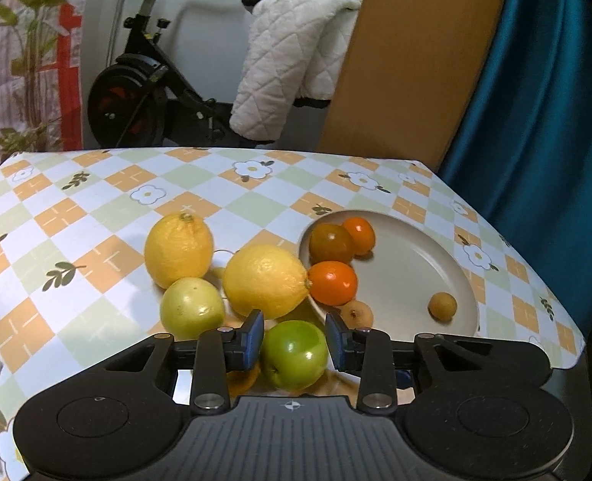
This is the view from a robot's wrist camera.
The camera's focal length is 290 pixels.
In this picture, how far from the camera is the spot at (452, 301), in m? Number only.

0.242

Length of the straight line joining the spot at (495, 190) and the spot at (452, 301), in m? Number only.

0.481

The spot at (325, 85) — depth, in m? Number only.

0.734

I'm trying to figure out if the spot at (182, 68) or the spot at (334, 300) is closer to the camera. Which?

spot at (334, 300)

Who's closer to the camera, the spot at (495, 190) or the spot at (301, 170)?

spot at (301, 170)

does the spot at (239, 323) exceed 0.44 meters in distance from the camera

No.

